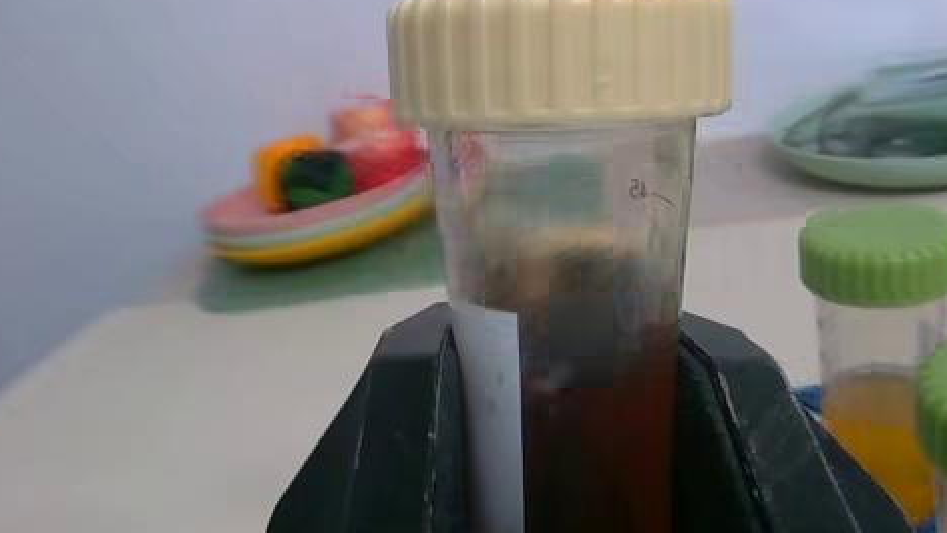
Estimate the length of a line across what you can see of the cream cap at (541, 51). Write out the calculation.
Real size ≈ 3.1 cm
Opposite edges: (391, 56), (730, 45)
Size in pixels = √((730 − 391)² + (56 − 45)²) = 339 px
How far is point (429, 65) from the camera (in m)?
0.071
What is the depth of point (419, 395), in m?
0.072
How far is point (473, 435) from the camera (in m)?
0.081
